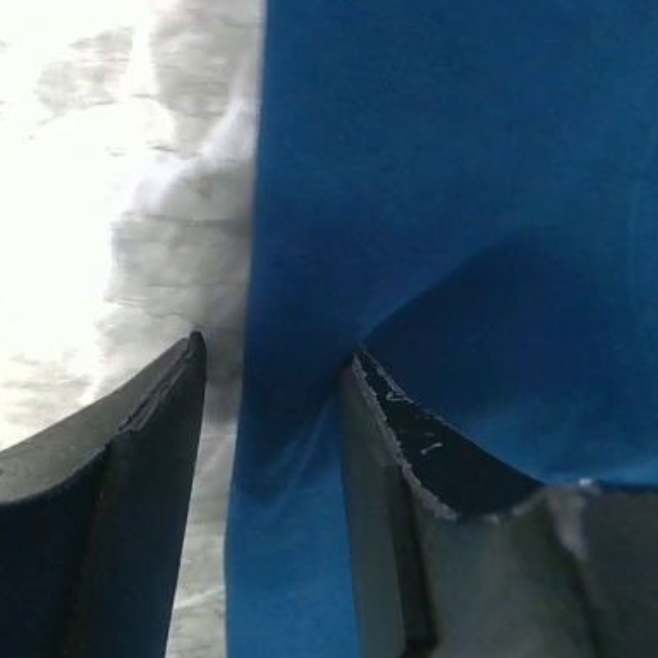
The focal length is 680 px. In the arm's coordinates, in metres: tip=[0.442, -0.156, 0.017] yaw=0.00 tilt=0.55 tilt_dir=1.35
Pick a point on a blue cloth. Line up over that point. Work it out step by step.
Blue cloth: pixel (555, 133)
Where the gripper would land: (268, 354)
Gap right in the picture: about 0.056 m
Gap up in the picture: about 0.049 m
Picture right, in the arm's axes = (cos(yaw), sin(yaw)) = (cos(0.00), sin(0.00)) = (1.000, 0.000)
Picture up, in the arm's axes = (-sin(yaw), cos(yaw)) = (0.000, 1.000)
Move = gap right * picture right + gap up * picture up = 0.056 * (1.000, 0.000) + 0.049 * (0.000, 1.000) = (0.056, 0.049) m
New position = tip + move = (0.442, -0.156) + (0.056, 0.049) = (0.498, -0.107) m
Distance to move = sqrt(0.056^2 + 0.049^2) = 0.074 m
Lined up to begin with (within 0.02 m)? 0.074 >= 0.02, so no
